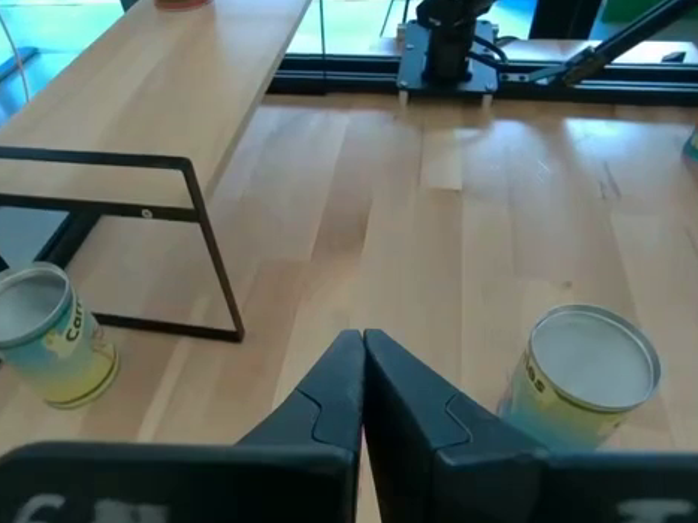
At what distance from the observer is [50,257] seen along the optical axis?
44.2cm

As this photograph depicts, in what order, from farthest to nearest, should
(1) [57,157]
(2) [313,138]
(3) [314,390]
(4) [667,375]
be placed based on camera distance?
(2) [313,138] → (4) [667,375] → (1) [57,157] → (3) [314,390]

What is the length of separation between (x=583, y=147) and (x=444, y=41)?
0.678 ft

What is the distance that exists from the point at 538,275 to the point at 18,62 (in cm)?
318.0

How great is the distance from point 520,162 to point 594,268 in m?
0.16

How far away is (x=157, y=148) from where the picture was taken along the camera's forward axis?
0.34 m

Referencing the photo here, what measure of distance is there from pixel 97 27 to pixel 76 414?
10.910ft

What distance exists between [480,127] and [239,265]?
34.4cm

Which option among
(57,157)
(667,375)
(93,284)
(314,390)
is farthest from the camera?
(93,284)

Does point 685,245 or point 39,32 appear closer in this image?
point 685,245

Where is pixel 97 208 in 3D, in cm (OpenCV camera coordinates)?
(-16.4, -3.5, 30.4)

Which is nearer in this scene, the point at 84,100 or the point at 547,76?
the point at 84,100

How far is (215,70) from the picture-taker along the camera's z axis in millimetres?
414

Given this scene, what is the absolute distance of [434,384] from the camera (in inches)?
3.08

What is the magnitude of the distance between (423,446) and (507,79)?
65.6 cm

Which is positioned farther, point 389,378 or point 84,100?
point 84,100

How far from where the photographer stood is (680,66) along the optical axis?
25.69 inches

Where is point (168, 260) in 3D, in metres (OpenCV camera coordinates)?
(-0.179, -0.001, 0.465)

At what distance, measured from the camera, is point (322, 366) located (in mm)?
85

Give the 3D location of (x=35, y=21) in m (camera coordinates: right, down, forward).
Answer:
(-2.052, -1.570, 3.006)

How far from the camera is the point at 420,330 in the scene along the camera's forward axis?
1.338 feet

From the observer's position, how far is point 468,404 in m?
0.07

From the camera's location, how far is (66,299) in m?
0.31
